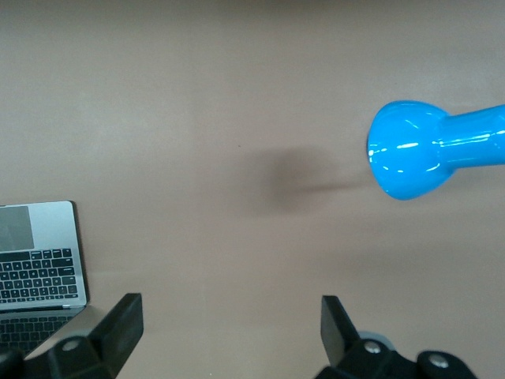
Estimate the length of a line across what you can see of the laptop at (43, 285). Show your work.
Actual size ≈ 24.5 cm
Edge pixels: (43, 203), (43, 341)
Size in the image = 341 − 203 = 138 px
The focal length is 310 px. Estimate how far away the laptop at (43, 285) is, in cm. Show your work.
Distance = focal length × actual size / size in the image = 310 × 24.5 / 138 = 55.0 cm
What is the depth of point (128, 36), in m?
0.553
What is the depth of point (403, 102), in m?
0.353
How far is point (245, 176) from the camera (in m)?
0.579
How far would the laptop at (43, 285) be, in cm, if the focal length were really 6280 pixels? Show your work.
Distance = focal length × actual size / size in the image = 6280 × 24.5 / 138 = 1114.9 cm
